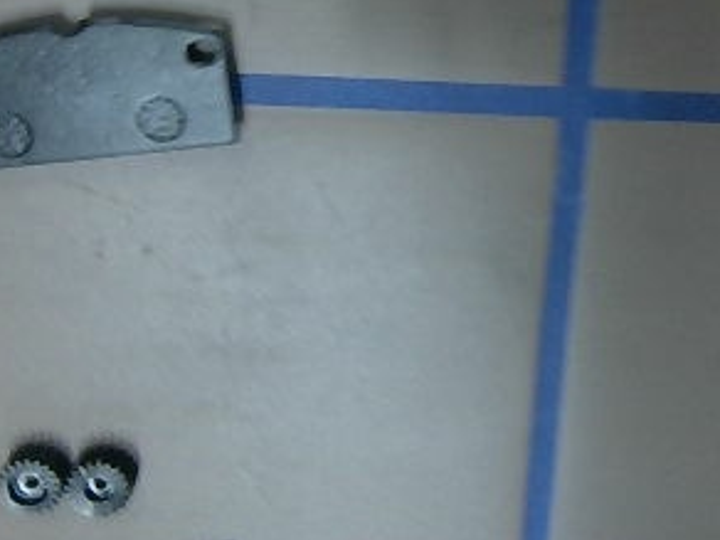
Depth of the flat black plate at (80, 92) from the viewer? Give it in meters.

about 0.387m

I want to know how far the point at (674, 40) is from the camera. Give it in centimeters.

about 37.5cm

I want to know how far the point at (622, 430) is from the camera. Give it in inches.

about 16.9in

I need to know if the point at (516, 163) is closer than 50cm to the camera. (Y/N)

Y

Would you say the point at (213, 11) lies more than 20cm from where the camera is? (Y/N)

Y

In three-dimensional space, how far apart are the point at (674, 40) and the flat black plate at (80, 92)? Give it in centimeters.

about 20.0cm

